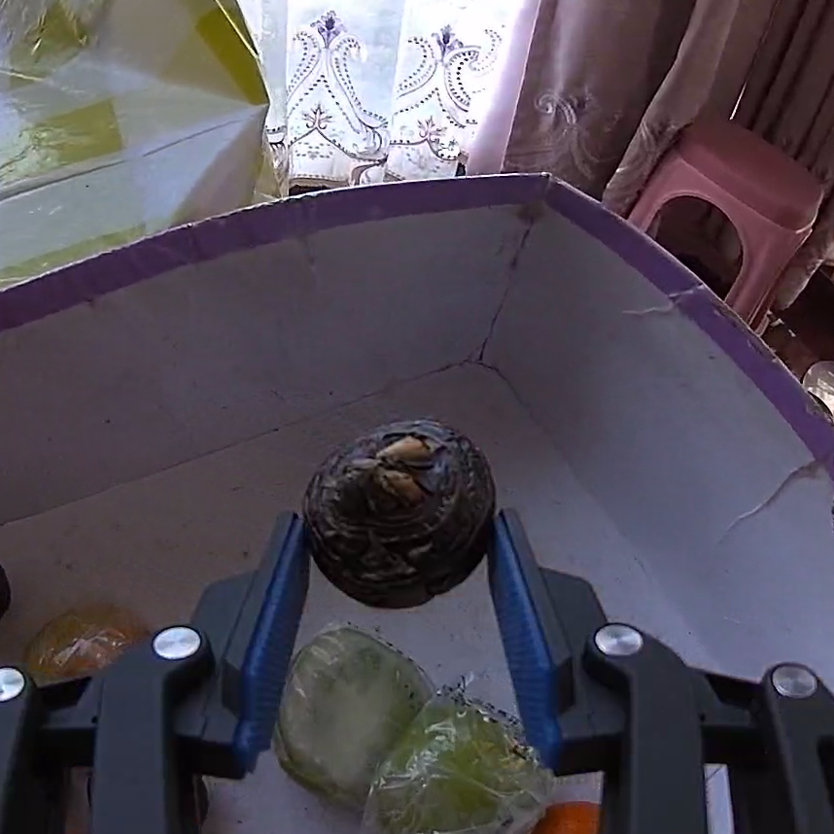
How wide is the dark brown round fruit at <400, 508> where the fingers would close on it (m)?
0.037
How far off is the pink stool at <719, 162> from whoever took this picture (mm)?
818
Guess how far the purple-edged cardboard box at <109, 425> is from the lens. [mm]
211
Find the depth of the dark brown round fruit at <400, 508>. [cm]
10.9
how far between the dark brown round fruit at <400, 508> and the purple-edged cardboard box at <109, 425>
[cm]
15.1
